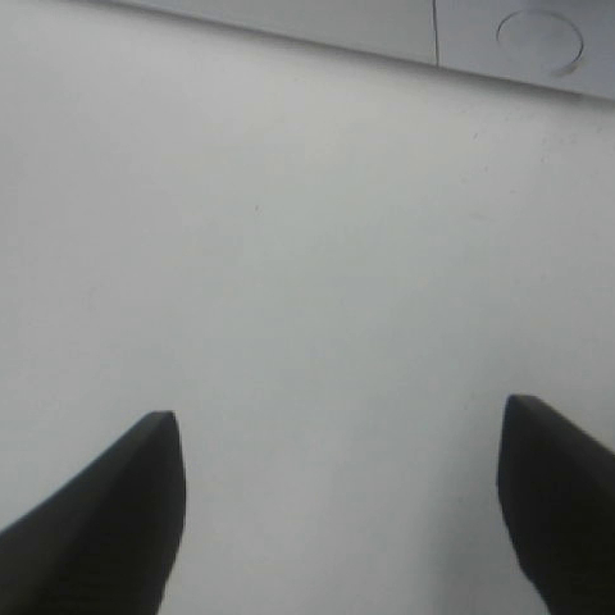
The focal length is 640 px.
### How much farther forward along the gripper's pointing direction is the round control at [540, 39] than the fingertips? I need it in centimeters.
19.6 cm along the approach axis.

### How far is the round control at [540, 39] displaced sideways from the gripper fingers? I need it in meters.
0.097 m to the right or so.

